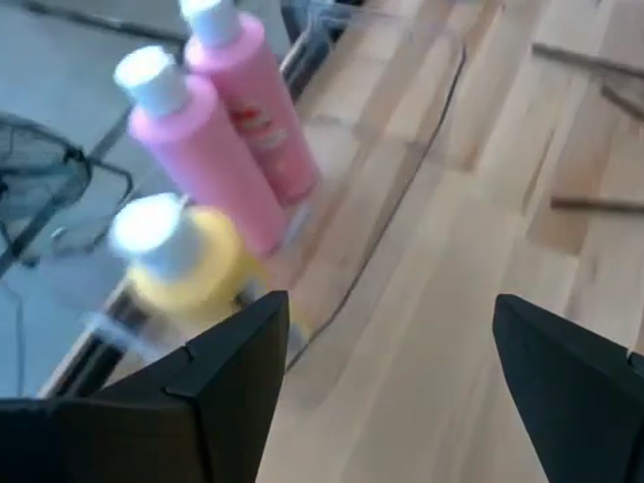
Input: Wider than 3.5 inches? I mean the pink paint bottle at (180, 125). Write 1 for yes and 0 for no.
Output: 0
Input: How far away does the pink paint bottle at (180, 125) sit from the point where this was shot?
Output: About 8.8 inches.
